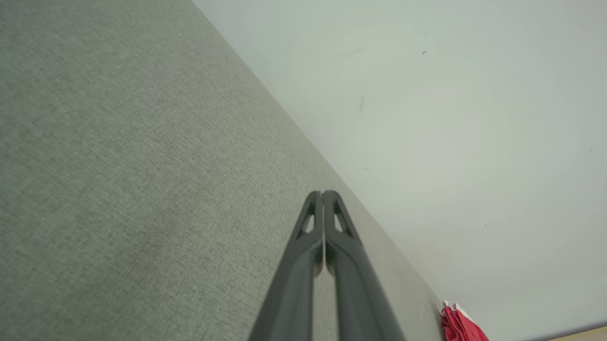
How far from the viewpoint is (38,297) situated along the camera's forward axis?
0.10m

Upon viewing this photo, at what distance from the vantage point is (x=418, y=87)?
548 mm

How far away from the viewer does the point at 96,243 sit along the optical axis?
12.6 cm

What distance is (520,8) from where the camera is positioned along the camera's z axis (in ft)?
1.42

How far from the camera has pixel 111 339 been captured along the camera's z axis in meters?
0.12

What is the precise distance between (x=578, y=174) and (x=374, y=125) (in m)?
0.56

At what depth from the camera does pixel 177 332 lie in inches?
5.40

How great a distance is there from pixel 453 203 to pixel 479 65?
0.39 metres

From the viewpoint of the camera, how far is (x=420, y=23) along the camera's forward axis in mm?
473

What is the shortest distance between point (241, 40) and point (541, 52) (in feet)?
2.00

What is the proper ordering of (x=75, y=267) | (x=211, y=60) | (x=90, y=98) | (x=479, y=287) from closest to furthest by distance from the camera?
(x=75, y=267) → (x=90, y=98) → (x=211, y=60) → (x=479, y=287)

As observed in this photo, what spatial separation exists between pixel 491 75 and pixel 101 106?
2.120 feet

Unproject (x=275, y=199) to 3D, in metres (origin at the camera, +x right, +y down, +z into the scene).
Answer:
(-0.026, 0.027, 0.242)

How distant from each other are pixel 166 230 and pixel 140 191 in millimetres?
27

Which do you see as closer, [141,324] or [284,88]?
[141,324]

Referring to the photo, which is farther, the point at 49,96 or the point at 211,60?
the point at 211,60

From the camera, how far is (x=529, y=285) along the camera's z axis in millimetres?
889

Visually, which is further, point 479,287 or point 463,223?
point 479,287

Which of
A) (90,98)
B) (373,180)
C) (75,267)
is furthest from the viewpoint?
(373,180)

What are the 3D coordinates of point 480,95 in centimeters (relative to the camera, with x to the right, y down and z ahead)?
(38.8, -16.3, 54.1)

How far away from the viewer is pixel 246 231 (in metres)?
0.20

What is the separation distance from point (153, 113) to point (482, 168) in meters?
0.73

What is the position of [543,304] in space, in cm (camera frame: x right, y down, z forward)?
(92.1, 51.8, 94.0)
